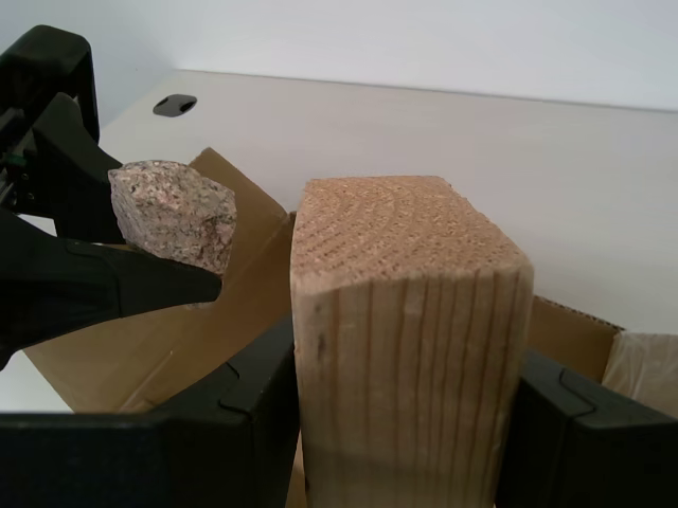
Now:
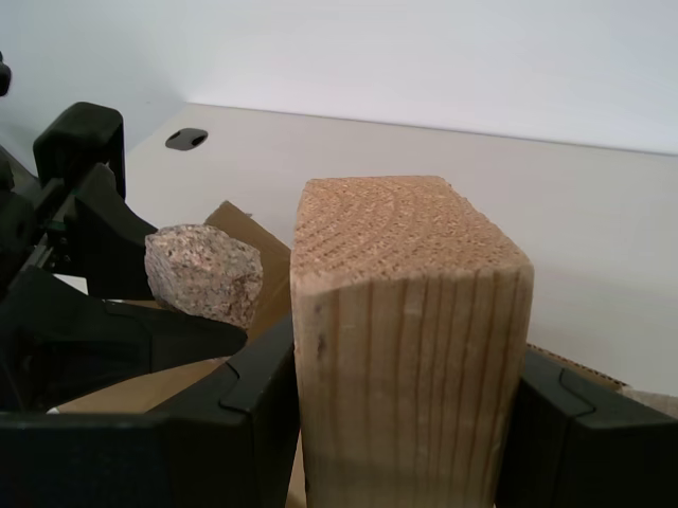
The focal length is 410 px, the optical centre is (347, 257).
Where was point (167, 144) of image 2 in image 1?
[155, 110]
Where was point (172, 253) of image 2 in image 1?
[135, 189]
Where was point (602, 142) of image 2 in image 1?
[600, 108]
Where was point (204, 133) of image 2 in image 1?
[193, 99]
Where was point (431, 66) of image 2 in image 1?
[427, 26]
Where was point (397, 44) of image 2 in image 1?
[392, 3]
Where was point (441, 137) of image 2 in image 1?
[436, 102]
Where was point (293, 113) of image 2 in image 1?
[285, 79]
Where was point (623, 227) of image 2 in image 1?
[619, 193]
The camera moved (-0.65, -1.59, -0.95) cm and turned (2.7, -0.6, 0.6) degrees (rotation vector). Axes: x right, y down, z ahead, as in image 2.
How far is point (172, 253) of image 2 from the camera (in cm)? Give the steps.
Same point in image 1: (135, 189)
Lens distortion: small
Corrected for the turn = (135, 189) rotated by (-2.7, 0.6, -0.6) degrees = (141, 211)
Parallax in y = 211 − 253 = -42 px
Pixels from centre = 211 − 257 = -46 px
Depth = (focal length × move down − pixels from centre × move ahead) / parallax = (410 × (-1.59) − (-46) × (-0.95)) / (-42) = (-651.9 − 43.7) / (-42) = -695.6 / (-42) = 16.6 cm
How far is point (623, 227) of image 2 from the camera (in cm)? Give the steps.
Same point in image 1: (619, 193)
Lens distortion: small
Corrected for the turn = (619, 193) rotated by (-2.7, 0.6, -0.6) degrees = (623, 209)
Parallax in y = 209 − 227 = -18 px
Pixels from centre = 209 − 257 = -48 px
Depth = (focal length × move down − pixels from centre × move ahead) / parallax = (410 × (-1.59) − (-48) × (-0.95)) / (-18) = (-651.9 − 45.6) / (-18) = -697.5 / (-18) = 38.8 cm
